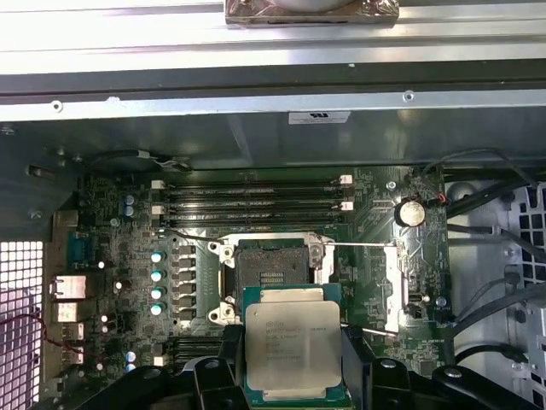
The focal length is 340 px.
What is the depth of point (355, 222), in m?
0.275
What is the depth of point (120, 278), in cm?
27.5
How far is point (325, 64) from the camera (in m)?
0.131
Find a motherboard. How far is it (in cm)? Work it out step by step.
Location: (147, 294)
Opposite edges: (54, 280), (448, 269)
Size in the image = sqrt((448 - 54)**2 + (280 - 269)**2) = 394 px
True size ~ 30.3 cm
Distance = focal length * true size / size in the image = 340 * 30.3 / 394 = 26.1 cm
